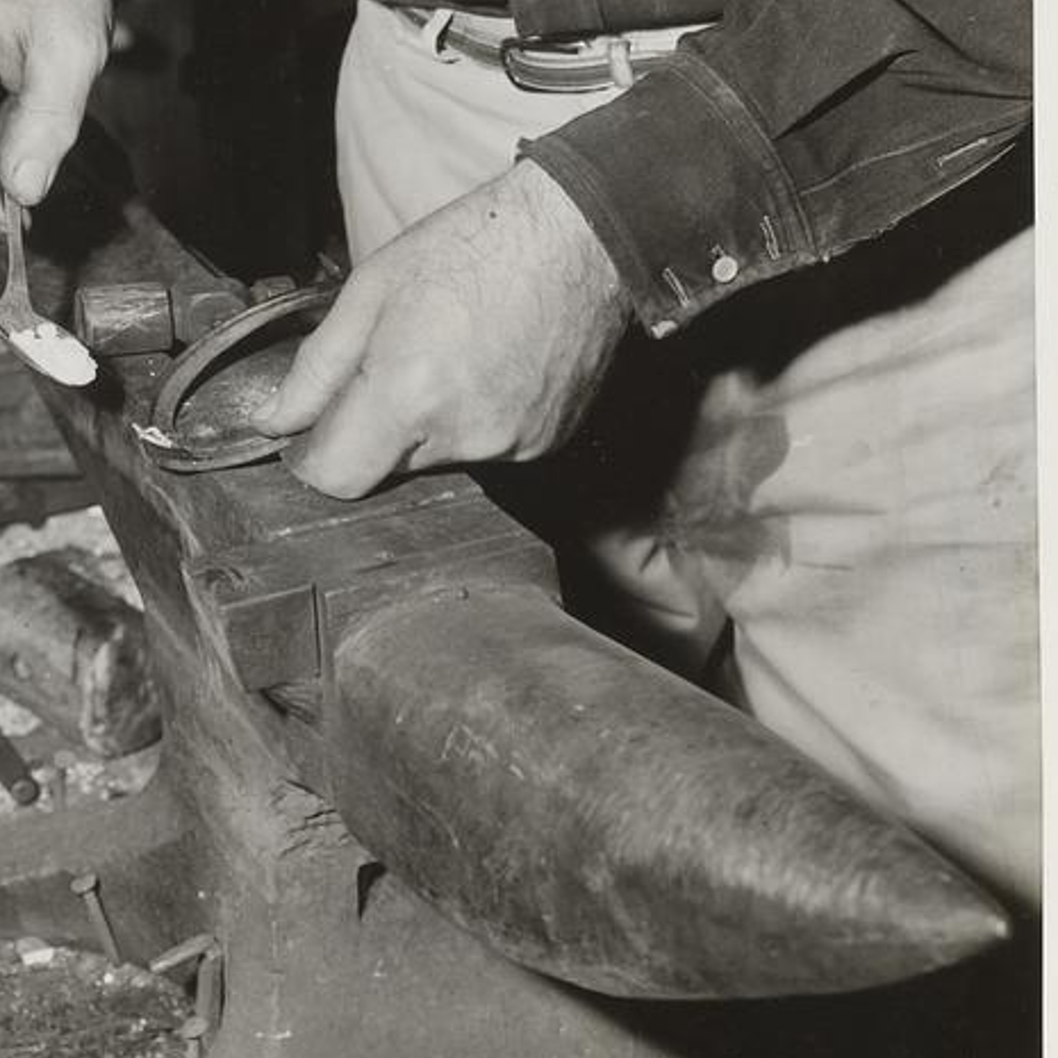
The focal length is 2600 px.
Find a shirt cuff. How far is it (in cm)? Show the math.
Location: (679, 192)
Edges: (606, 105), (758, 283)
Apparent size = √((758 − 606)² + (283 − 105)²) = 234 px
True size ≈ 11.0 cm
Depth = focal length × true size ÷ apparent size = 2600 × 11.0 ÷ 234 = 122.2 cm
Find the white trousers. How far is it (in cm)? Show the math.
Location: (802, 488)
Edges: (365, 3), (1034, 904)
Apparent size = √((1034 − 365)² + (904 − 3)²) = 1122 px
True size ≈ 64.2 cm
Depth = focal length × true size ÷ apparent size = 2600 × 64.2 ÷ 1122 = 148.8 cm
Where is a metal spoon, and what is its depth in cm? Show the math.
Location: (28, 321)
Edges: (3, 192), (64, 383)
Apparent size = √((64 − 3)² + (383 − 192)²) = 201 px
True size ≈ 9.8 cm
Depth = focal length × true size ÷ apparent size = 2600 × 9.8 ÷ 201 = 126.8 cm
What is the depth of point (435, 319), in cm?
118.0
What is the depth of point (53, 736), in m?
1.654
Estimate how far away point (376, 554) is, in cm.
113.9
